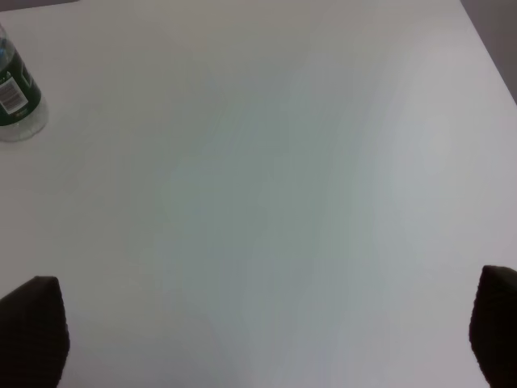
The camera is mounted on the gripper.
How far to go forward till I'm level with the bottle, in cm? 36.1 centimeters
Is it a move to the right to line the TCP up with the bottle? No
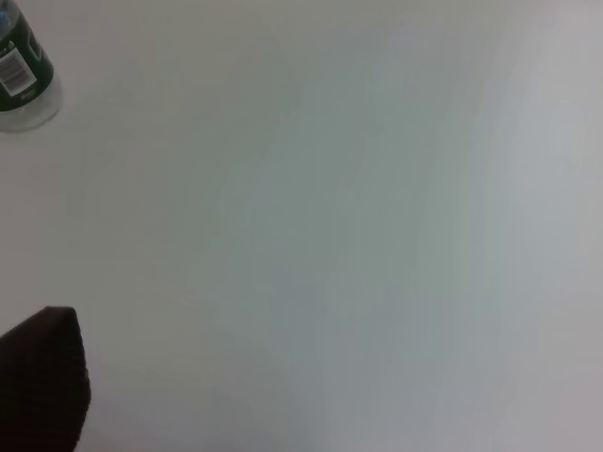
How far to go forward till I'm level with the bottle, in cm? 36.0 centimeters
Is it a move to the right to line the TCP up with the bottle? No
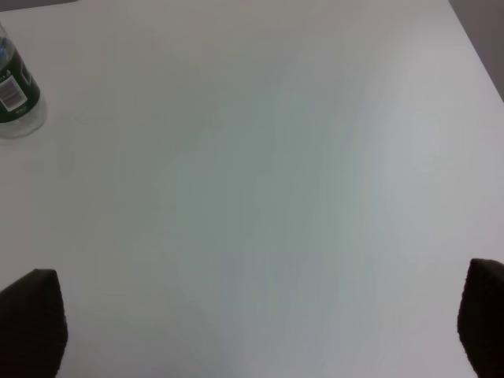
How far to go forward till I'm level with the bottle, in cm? 36.1 centimeters
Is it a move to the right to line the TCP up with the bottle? No
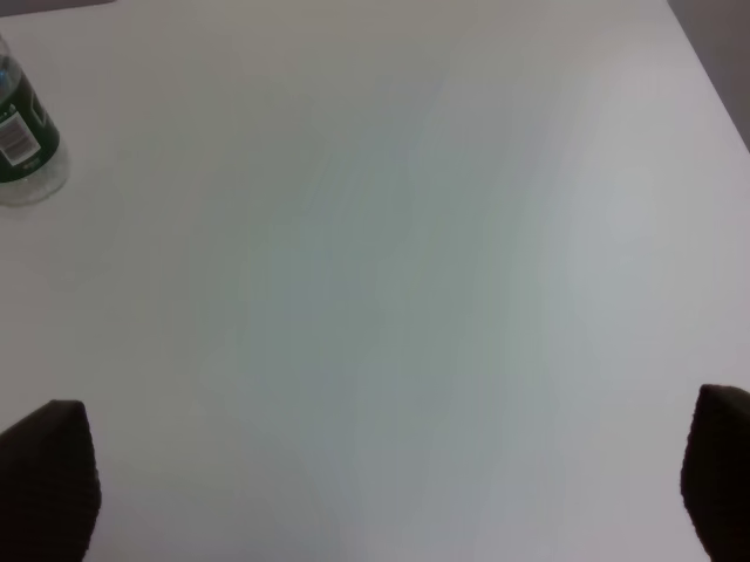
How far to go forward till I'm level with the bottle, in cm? 36.0 centimeters
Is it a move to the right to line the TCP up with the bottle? No
